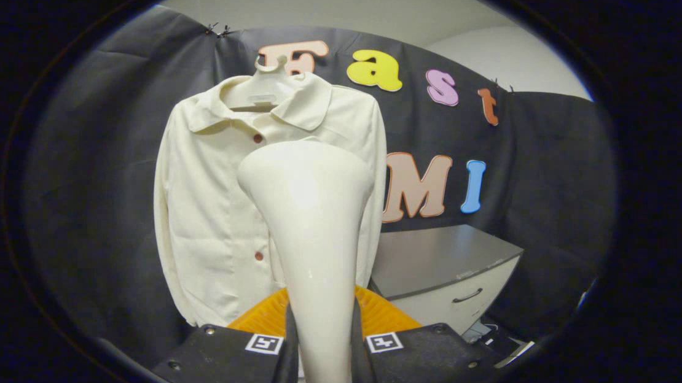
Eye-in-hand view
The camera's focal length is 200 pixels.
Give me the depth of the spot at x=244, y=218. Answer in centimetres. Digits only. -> 27.5
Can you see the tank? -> no
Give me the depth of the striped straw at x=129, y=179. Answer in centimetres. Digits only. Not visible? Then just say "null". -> null
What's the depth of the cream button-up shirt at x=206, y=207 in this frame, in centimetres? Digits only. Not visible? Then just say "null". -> 26.0
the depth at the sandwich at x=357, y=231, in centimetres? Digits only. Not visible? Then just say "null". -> null
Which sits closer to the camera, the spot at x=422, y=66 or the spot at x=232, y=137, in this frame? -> spot at x=232, y=137
